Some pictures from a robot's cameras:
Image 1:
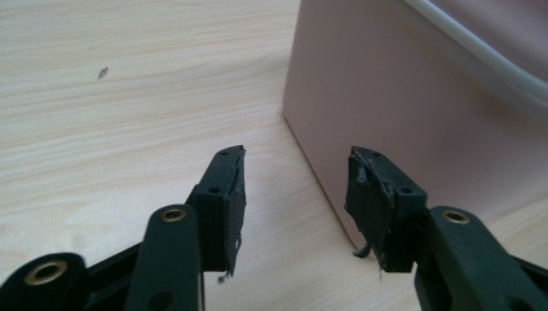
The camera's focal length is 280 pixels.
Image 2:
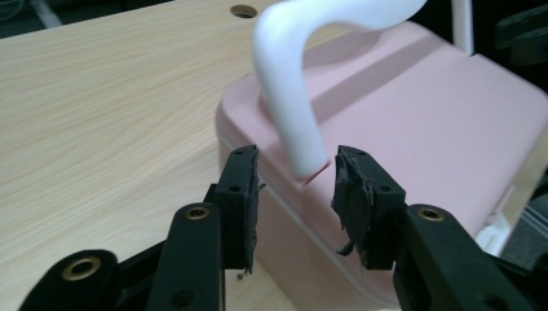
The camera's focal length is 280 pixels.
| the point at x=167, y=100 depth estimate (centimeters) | 35.3 |
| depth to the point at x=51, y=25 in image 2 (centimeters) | 132.2 |
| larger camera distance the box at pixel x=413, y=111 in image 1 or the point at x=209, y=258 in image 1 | box at pixel x=413, y=111 in image 1 |
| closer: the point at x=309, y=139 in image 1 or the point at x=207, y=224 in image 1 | point at x=207, y=224 in image 1 |
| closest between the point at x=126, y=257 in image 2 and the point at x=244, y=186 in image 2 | point at x=244, y=186 in image 2 |
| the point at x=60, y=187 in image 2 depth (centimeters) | 26.6 |
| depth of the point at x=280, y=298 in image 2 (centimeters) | 24.0 |
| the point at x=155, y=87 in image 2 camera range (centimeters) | 36.3 |
